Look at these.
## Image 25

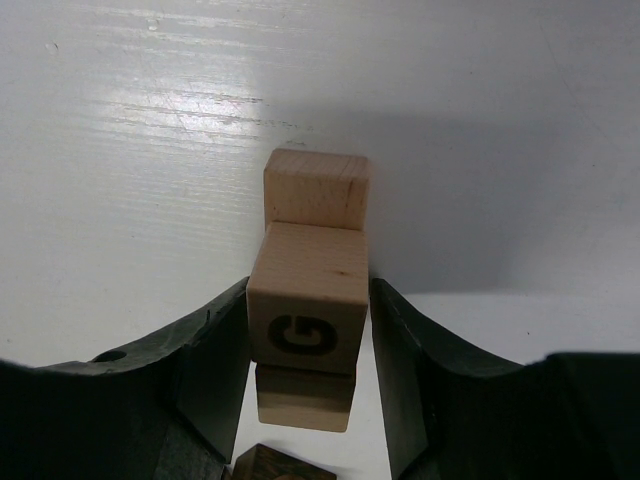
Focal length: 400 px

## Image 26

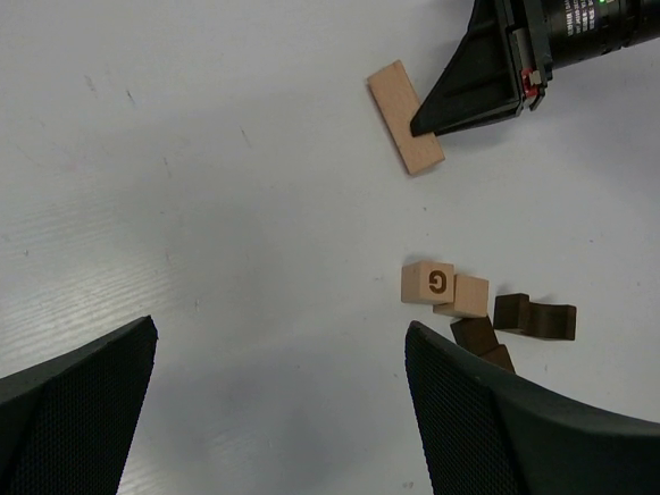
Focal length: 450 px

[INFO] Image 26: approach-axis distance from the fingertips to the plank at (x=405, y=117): 248 millimetres.
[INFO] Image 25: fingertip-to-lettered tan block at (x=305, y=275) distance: 48 millimetres.
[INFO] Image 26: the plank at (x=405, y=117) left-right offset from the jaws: Right: 93 millimetres.
